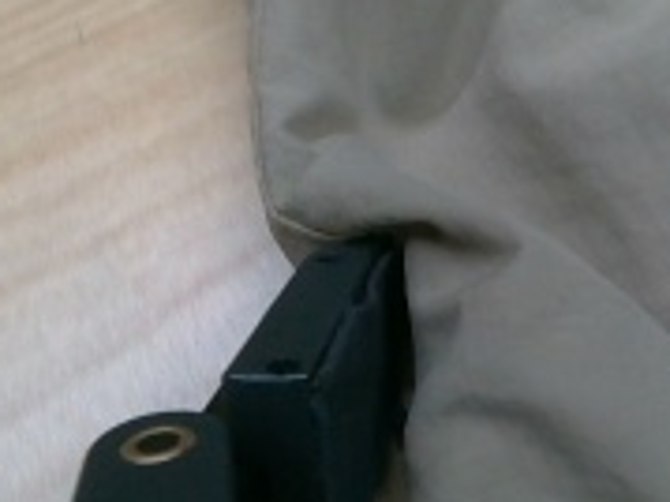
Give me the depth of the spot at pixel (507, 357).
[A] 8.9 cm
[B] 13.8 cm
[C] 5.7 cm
[A]
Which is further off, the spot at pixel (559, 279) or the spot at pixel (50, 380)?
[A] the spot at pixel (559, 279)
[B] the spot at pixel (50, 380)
[B]
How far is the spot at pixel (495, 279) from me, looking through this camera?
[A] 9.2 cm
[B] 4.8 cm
[A]
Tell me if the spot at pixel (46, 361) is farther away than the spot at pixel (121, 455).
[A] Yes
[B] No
[A]
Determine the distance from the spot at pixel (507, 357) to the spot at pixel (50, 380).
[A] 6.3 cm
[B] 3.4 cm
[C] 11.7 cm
[A]
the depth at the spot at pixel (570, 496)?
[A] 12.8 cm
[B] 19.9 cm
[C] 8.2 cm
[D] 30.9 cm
[C]
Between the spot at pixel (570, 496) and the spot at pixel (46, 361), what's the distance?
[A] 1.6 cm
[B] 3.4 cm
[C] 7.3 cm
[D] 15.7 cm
[C]
